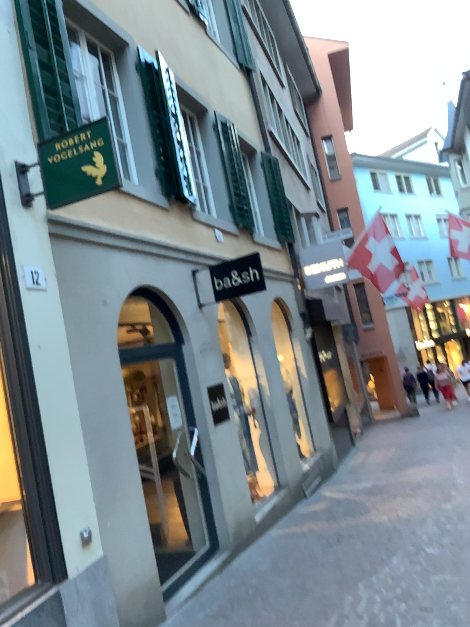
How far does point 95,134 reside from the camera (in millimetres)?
3389

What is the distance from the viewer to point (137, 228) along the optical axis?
4.72 m

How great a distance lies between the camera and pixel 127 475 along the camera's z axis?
3.92m

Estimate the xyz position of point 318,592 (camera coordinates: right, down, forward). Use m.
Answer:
(0.61, 2.07, 3.83)

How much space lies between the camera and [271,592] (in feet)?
13.0

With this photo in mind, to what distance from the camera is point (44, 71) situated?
3984mm

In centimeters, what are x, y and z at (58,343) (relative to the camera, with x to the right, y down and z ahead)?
(-115, 24, 348)

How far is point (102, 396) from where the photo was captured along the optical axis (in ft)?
12.6

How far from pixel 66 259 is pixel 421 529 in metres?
3.82

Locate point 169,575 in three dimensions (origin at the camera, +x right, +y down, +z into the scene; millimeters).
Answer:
(-540, 2237, 4395)

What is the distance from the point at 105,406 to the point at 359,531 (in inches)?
109

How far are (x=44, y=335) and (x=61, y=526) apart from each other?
1.16 meters

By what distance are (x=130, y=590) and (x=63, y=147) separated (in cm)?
301

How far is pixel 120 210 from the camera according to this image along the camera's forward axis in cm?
475

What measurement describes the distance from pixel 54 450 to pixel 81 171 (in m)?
1.74

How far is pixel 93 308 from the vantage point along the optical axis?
398 centimetres

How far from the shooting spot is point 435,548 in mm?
4262
